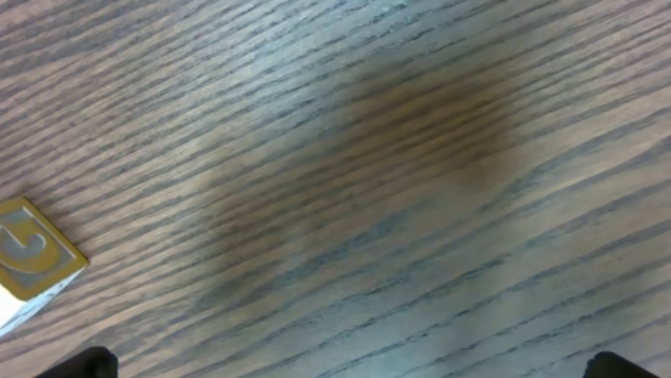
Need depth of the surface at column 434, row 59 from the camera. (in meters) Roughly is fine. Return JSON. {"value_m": 0.14}
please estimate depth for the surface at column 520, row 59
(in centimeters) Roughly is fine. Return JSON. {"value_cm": 13}
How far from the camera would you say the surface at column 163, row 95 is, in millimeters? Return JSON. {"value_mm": 149}
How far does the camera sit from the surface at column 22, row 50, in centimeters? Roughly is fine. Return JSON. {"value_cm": 15}
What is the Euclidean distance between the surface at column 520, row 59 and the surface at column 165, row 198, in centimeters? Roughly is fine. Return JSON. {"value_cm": 12}
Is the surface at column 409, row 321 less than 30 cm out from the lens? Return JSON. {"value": true}
